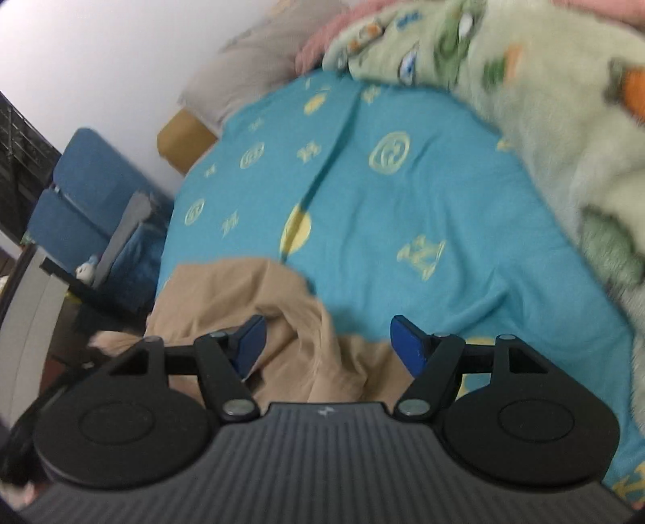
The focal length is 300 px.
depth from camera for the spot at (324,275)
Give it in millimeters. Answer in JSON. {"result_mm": 330}
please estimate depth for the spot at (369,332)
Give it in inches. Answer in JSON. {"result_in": 10.2}
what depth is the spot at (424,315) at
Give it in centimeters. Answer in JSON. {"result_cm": 24.1}
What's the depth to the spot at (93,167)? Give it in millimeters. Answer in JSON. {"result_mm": 987}
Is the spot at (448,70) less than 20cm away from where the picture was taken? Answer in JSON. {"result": false}
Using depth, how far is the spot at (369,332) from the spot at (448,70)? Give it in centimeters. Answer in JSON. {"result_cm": 36.6}
